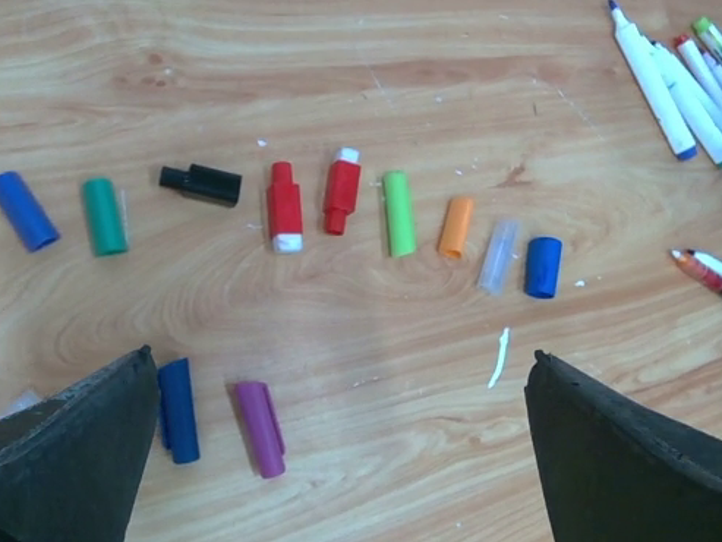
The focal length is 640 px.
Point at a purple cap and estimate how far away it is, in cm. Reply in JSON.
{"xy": [249, 390], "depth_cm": 26.8}
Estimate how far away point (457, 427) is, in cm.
31.4
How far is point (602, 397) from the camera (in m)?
0.114
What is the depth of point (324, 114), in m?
0.308
